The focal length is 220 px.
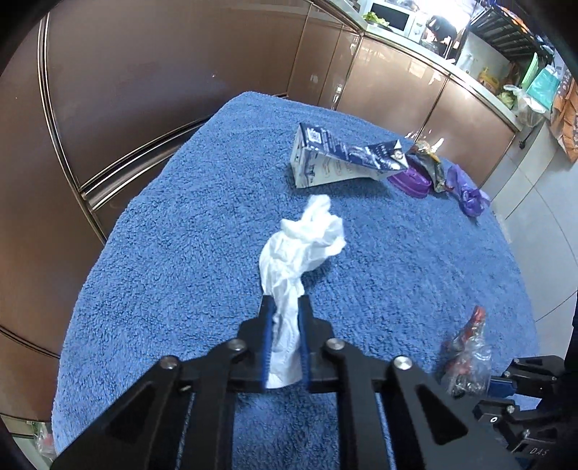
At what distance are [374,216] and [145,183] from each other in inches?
13.12

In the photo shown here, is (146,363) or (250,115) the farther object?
(250,115)

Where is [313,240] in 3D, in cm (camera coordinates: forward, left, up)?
(13.8, -1.8, 0.2)

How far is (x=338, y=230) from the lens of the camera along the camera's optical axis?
5.86 inches

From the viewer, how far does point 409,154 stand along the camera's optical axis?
0.269 meters

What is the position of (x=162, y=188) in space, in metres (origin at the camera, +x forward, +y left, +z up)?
(0.174, 0.111, 0.049)

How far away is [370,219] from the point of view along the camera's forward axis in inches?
8.06

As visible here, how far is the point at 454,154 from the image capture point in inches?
32.23

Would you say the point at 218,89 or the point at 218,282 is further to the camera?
the point at 218,89

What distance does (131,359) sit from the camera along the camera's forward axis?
0.093m

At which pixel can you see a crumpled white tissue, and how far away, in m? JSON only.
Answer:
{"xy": [303, 246], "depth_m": 0.138}

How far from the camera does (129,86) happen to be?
17.8 centimetres

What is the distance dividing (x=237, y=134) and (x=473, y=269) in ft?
1.127

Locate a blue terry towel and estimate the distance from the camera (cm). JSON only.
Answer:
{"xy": [181, 253], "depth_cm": 14.2}

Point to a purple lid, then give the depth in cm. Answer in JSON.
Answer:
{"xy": [412, 183], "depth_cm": 24.8}

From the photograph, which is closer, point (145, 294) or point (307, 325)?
point (307, 325)

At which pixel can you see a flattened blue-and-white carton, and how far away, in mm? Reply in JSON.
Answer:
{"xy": [340, 163], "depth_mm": 193}

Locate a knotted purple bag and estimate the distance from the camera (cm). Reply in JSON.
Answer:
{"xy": [468, 193], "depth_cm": 27.4}

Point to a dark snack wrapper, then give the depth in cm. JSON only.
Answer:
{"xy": [430, 168], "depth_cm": 25.5}

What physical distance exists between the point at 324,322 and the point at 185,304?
0.276ft

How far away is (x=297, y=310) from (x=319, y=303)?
0.124ft

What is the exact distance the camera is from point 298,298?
117 millimetres

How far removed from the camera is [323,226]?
0.479 feet
